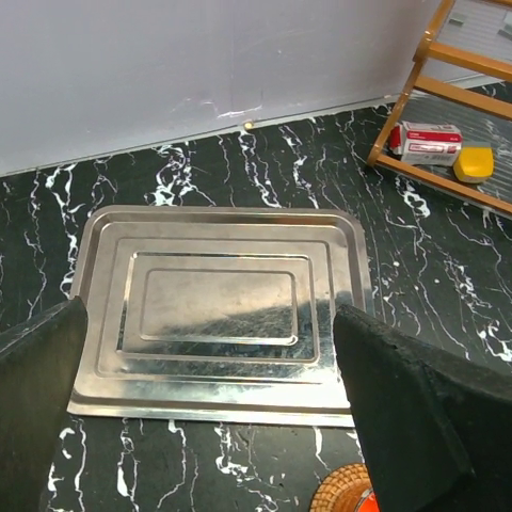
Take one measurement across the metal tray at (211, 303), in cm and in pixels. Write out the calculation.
Physical span: about 25.2 cm
Edges: (218, 420), (224, 209)
Span in the image = sqrt((224 - 218)^2 + (420 - 209)^2) = 211 px
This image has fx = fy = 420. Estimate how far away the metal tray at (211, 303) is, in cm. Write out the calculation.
Distance from the camera = focal length * physical span / span in the image = 420 * 25.2 / 211 = 50.2 cm
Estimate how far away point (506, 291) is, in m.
0.478
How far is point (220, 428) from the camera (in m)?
0.424
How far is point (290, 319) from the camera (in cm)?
47.3
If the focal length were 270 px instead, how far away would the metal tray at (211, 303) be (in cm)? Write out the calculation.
Distance from the camera = focal length * physical span / span in the image = 270 * 25.2 / 211 = 32.2 cm
